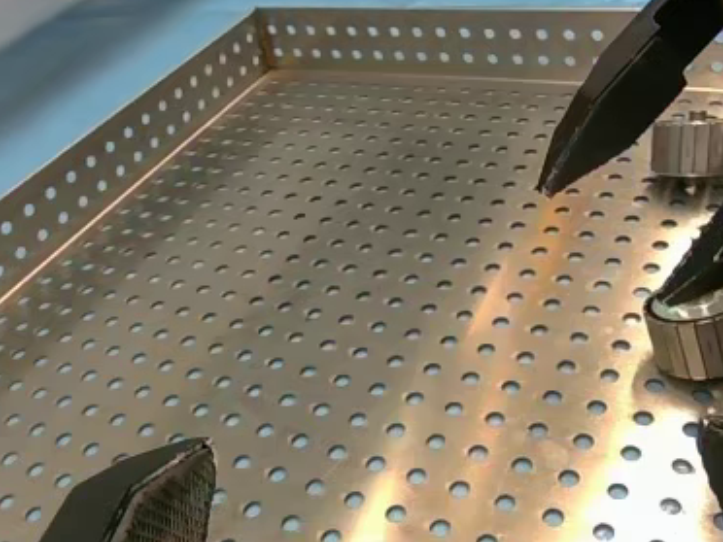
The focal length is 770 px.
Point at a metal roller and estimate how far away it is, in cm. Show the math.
Location: (714, 335)
Endpoints: (702, 298), (719, 376)
Size in the image = sqrt((719 - 702)**2 + (376 - 298)**2) = 80 px
Physical size ~ 2.6 cm
Distance from the camera = focal length * physical size / size in the image = 770 * 2.6 / 80 = 25.0 cm
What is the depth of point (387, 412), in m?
0.269
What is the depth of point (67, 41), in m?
0.615
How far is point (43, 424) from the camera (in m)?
0.298
